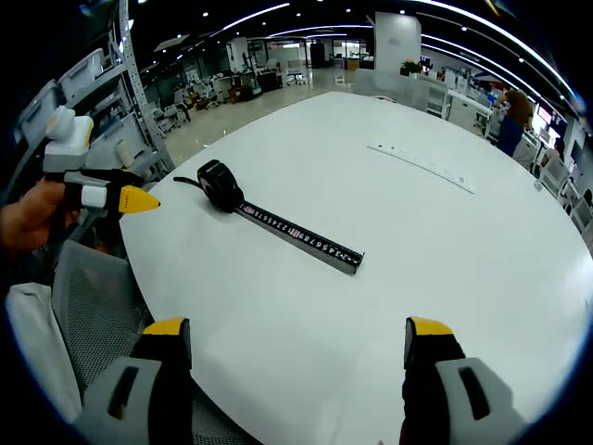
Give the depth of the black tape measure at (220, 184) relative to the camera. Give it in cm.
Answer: 29.7 centimetres.
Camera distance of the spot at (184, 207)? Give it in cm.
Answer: 36.5 centimetres.
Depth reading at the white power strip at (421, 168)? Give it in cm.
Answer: 38.5 centimetres.
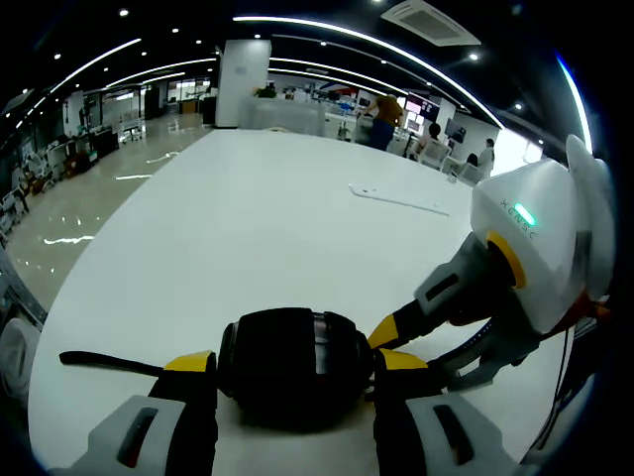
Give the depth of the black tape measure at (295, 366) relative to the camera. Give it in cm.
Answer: 7.3 centimetres.
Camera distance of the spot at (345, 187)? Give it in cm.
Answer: 43.1 centimetres.
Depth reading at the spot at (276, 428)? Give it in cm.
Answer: 11.0 centimetres.
